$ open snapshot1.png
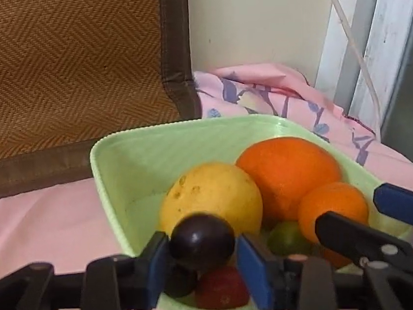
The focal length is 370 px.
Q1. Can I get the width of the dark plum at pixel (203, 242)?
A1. About 2.6 cm

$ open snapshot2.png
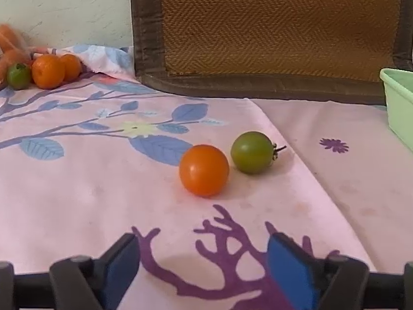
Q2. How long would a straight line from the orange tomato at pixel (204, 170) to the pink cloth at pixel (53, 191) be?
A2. About 9.3 cm

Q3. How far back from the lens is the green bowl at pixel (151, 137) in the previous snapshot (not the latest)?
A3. About 27.2 cm

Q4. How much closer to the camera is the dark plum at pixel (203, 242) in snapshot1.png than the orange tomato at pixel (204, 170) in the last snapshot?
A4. 7.0 cm

